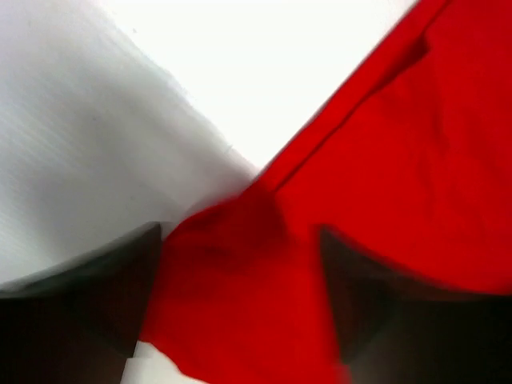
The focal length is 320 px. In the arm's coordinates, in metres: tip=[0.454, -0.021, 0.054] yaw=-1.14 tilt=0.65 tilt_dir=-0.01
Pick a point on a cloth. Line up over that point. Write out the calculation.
Cloth: at (401, 166)
Spot straight below the gripper: (221, 205)
Offset right in the image ≈ 0.121 m
Offset up in the image ≈ 0.016 m
Image right, in the arm's axes = (cos(yaw), sin(yaw)) = (cos(-1.14), sin(-1.14)) = (0.418, -0.909)
Image up, in the arm's axes = (-sin(yaw), cos(yaw)) = (0.909, 0.418)
Move = offset right × image right + offset up × image up = 0.121 × (0.418, -0.909) + 0.016 × (0.909, 0.418) = (0.065, -0.103) m
Target = tip + move = (0.454, -0.021) + (0.065, -0.103) = (0.519, -0.124) m
Length of the move = √(0.065² + (-0.103)²) = 0.122 m
Lined up already (within 0.02 m)? 0.122 ≥ 0.02, so no
